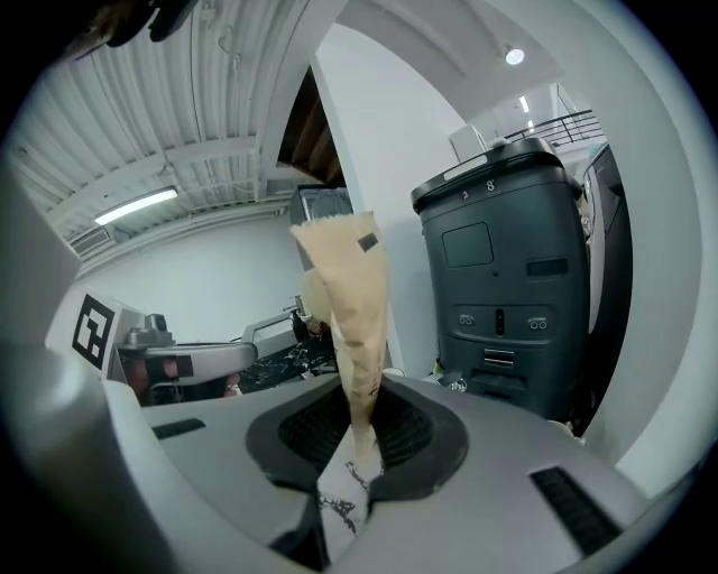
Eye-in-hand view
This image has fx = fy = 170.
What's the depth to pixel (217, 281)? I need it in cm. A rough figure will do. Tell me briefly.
Pixel (217, 281) is at a depth of 234 centimeters.
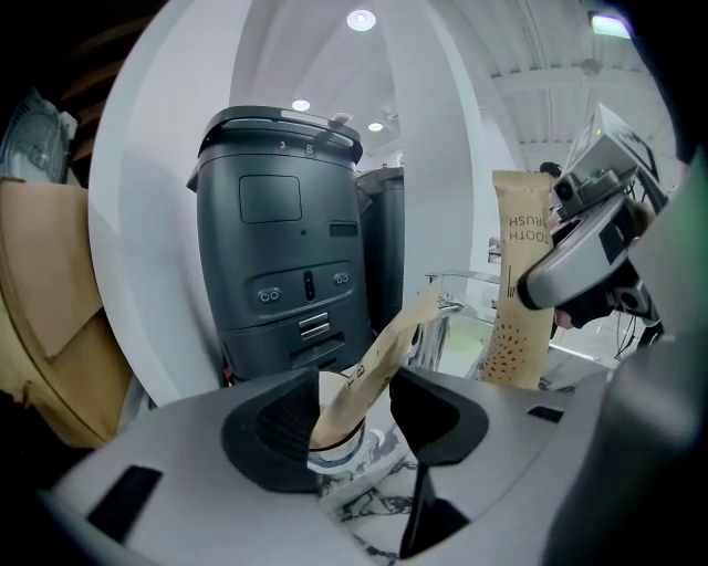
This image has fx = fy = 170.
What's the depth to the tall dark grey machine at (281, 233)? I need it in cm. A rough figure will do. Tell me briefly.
The tall dark grey machine at (281, 233) is at a depth of 41 centimeters.
